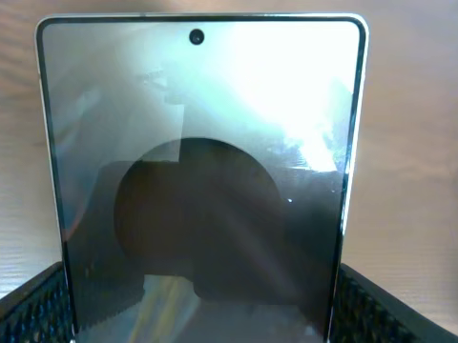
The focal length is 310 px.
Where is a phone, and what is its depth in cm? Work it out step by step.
Position in the image: (201, 103)
Endpoints: (52, 179), (351, 177)
Size in the image = √((351 - 52)² + (179 - 177)²) = 299 px
Physical size ≈ 8.0 cm
Distance from the camera = focal length × physical size / size in the image = 310 × 8.0 / 299 = 8.3 cm
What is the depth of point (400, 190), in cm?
32.6
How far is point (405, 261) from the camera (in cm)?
31.7
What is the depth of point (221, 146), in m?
0.080
